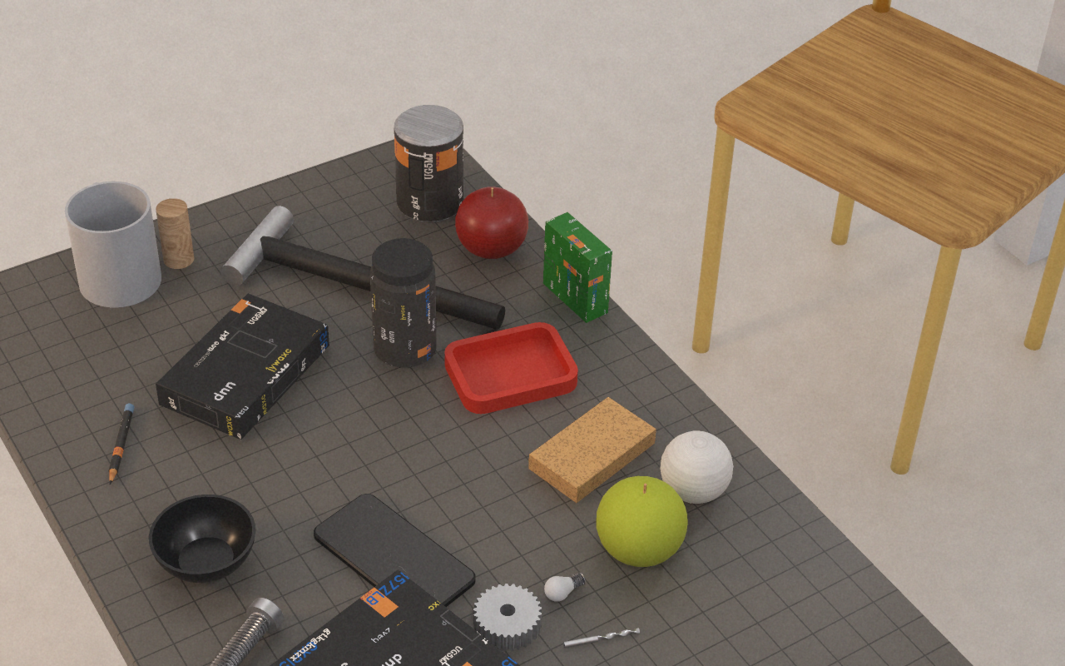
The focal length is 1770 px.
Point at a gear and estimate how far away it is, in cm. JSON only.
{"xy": [507, 616], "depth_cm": 150.9}
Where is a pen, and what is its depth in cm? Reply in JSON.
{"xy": [121, 441], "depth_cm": 166.7}
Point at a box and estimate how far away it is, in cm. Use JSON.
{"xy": [591, 449], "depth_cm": 165.7}
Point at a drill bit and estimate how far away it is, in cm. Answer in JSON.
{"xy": [598, 638], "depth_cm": 151.4}
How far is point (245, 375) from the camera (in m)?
1.706
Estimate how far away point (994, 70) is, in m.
2.605
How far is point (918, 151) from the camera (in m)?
2.450
